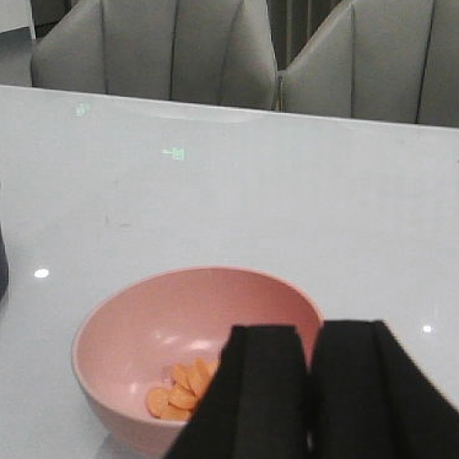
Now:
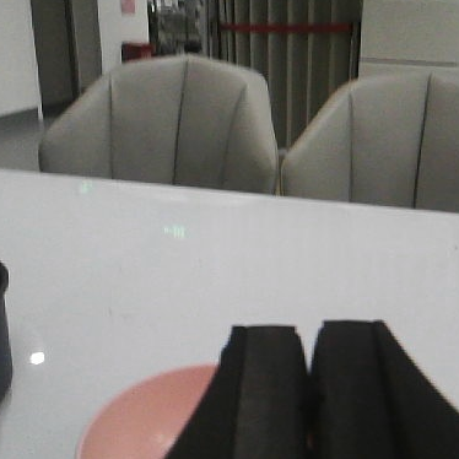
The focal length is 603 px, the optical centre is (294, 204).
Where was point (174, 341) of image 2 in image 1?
[173, 249]
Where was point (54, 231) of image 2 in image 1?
[48, 143]
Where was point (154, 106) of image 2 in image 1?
[148, 19]
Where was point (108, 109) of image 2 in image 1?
[100, 23]
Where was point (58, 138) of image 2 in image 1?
[49, 52]
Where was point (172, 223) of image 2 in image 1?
[169, 137]
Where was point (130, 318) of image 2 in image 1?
[128, 227]
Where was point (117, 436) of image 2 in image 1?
[115, 333]
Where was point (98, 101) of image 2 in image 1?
[89, 14]
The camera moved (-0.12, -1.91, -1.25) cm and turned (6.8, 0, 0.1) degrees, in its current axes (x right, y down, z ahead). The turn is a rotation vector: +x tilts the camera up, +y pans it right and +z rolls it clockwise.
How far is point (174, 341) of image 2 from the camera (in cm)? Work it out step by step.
Same point in image 1: (173, 249)
Lens distortion: small
Without the rotation = (173, 249) rotated by (-6.8, 0, -0.1) degrees = (171, 322)
Shift in y = 322 - 341 = -19 px
Pixels from centre = 322 - 204 = 118 px
Depth = (focal length * move down - pixels from centre * move ahead) / shift = (603 * (-1.91) - 118 * (-1.25)) / (-19) = (-1151.73 - (-147.5)) / (-19) = -1004.23 / (-19) = 52.9 cm
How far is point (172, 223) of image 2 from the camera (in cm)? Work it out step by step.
Same point in image 1: (169, 137)
Lens distortion: small
Without the rotation = (169, 137) rotated by (-6.8, 0, -0.1) degrees = (170, 209)
Shift in y = 209 - 223 = -14 px
Pixels from centre = 209 - 204 = 5 px
Depth = (focal length * move down - pixels from centre * move ahead) / shift = (603 * (-1.91) - 5 * (-1.25)) / (-14) = (-1151.73 - (-6.25)) / (-14) = -1145.48 / (-14) = 81.8 cm
